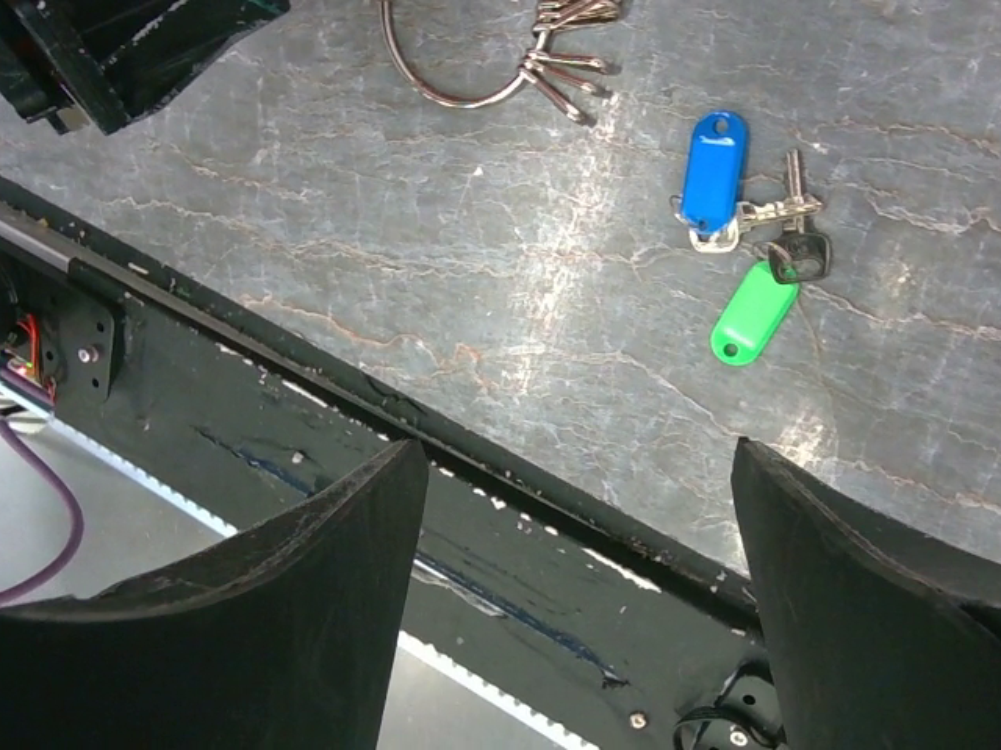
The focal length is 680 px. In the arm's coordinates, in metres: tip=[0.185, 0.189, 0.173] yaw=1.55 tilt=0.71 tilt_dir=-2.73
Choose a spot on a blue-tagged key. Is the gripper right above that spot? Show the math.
Blue-tagged key: at (715, 160)
Going straight down, the gripper lands at: (706, 330)
Offset right in the image ≈ 0.003 m
Offset up in the image ≈ 0.071 m
Image right, in the arm's axes = (cos(yaw), sin(yaw)) = (cos(1.55), sin(1.55)) = (0.021, 1.000)
Image up, in the arm's axes = (-sin(yaw), cos(yaw)) = (-1.000, 0.021)
Move = offset right × image right + offset up × image up = 0.003 × (0.021, 1.000) + 0.071 × (-1.000, 0.021) = (-0.071, 0.004) m
Goal = tip + move = (0.185, 0.189) + (-0.071, 0.004) = (0.114, 0.193) m
Length of the move = √((-0.071)² + 0.004²) = 0.071 m
Lined up (within 0.02 m)? 0.071 ≥ 0.02, so no
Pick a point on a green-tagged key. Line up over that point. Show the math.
Green-tagged key: at (762, 300)
Going straight down, the gripper lands at: (706, 330)
Offset right in the image ≈ 0.024 m
Offset up in the image ≈ 0.014 m
Image right, in the arm's axes = (cos(yaw), sin(yaw)) = (cos(1.55), sin(1.55)) = (0.021, 1.000)
Image up, in the arm's axes = (-sin(yaw), cos(yaw)) = (-1.000, 0.021)
Move = offset right × image right + offset up × image up = 0.024 × (0.021, 1.000) + 0.014 × (-1.000, 0.021) = (-0.013, 0.024) m
Goal = tip + move = (0.185, 0.189) + (-0.013, 0.024) = (0.172, 0.213) m
Length of the move = √((-0.013)² + 0.024²) = 0.027 m
Lined up before moving (within 0.02 m)? 0.027 ≥ 0.02, so no
